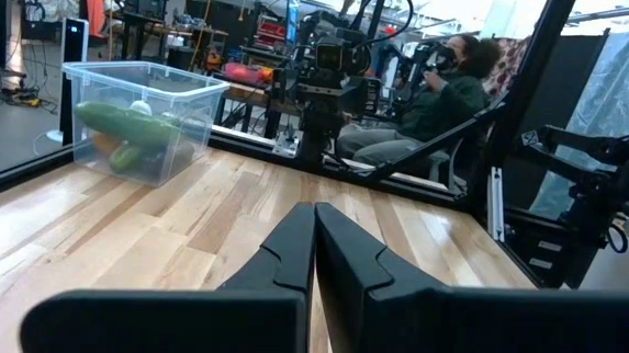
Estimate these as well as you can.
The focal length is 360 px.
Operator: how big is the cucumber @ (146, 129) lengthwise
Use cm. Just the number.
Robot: 15.2
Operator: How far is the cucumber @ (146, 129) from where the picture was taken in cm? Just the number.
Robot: 51.3
